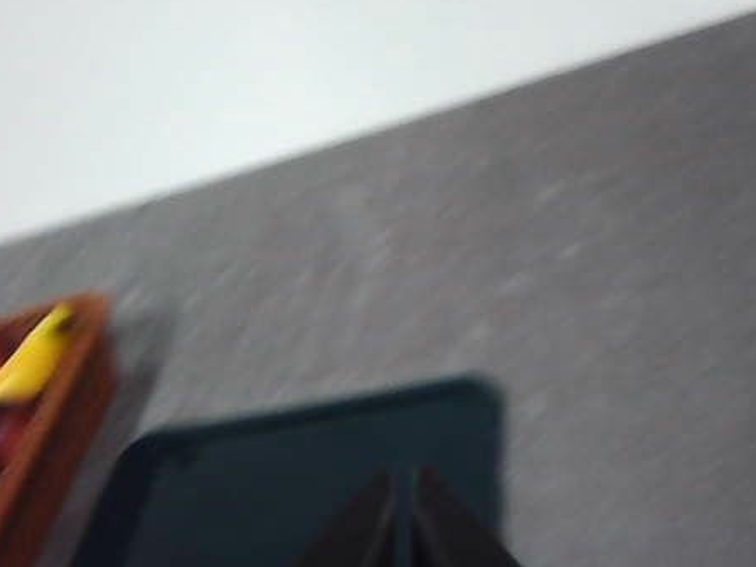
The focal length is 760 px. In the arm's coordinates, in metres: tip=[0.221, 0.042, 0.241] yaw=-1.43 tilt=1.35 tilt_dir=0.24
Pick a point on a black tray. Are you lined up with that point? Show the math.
Black tray: pixel (287, 517)
Going straight down, the gripper lands: below the picture
Offset right in the picture ≈ -0.162 m
Offset up in the picture ≈ 0.204 m
Picture right, in the arm's axes = (cos(yaw), sin(yaw)) = (cos(-1.43), sin(-1.43)) = (0.140, -0.990)
Picture up, in the arm's axes = (-sin(yaw), cos(yaw)) = (0.990, 0.140)
Move = offset right · picture right + offset up · picture up = -0.162 · (0.140, -0.990) + 0.204 · (0.990, 0.140) = (0.179, 0.189) m
Target = tip + move = (0.221, 0.042) + (0.179, 0.189) = (0.400, 0.231) m
Distance to move = √(0.179² + 0.189²) = 0.260 m
Lined up (within 0.02 m)? 0.260 ≥ 0.02, so no
